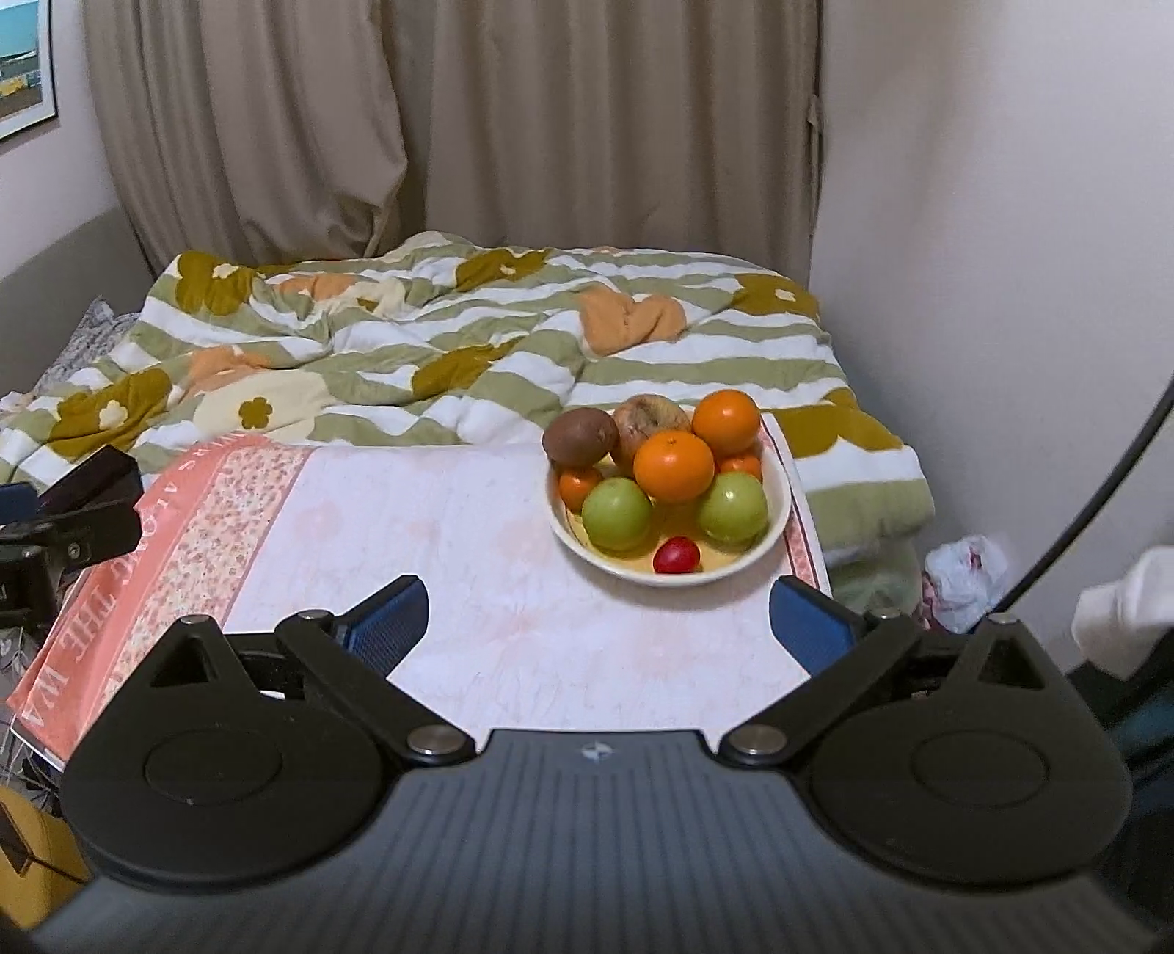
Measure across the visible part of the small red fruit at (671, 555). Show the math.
Real span ≈ 3.3 cm
Endpoints: (654, 555), (701, 555)
Span in pixels = 701 - 654 = 47 px
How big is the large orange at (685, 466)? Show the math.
Real span ≈ 5.8 cm
Endpoints: (634, 466), (714, 466)
Span in pixels = 714 - 634 = 80 px
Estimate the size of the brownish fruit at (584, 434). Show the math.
Real span ≈ 5.9 cm
Endpoints: (548, 457), (612, 418)
Span in pixels = √((612 - 548)² + (457 - 418)²) = 75 px
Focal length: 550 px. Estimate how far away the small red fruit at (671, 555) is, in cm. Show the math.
Distance from the camera = focal length × real span / span in pixels = 550 × 3.3 / 47 = 38.6 cm
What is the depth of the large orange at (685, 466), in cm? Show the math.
Distance from the camera = focal length × real span / span in pixels = 550 × 5.8 / 80 = 39.9 cm
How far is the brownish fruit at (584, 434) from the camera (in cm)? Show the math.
Distance from the camera = focal length × real span / span in pixels = 550 × 5.9 / 75 = 43.3 cm
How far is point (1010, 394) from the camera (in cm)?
63.5
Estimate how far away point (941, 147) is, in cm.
69.4
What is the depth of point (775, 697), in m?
0.321
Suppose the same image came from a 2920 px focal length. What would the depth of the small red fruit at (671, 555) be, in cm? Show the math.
Distance from the camera = focal length × real span / span in pixels = 2920 × 3.3 / 47 = 205.0 cm
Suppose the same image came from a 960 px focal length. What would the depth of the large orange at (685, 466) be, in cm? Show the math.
Distance from the camera = focal length × real span / span in pixels = 960 × 5.8 / 80 = 69.6 cm
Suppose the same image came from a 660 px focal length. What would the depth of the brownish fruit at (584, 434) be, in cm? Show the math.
Distance from the camera = focal length × real span / span in pixels = 660 × 5.9 / 75 = 51.9 cm
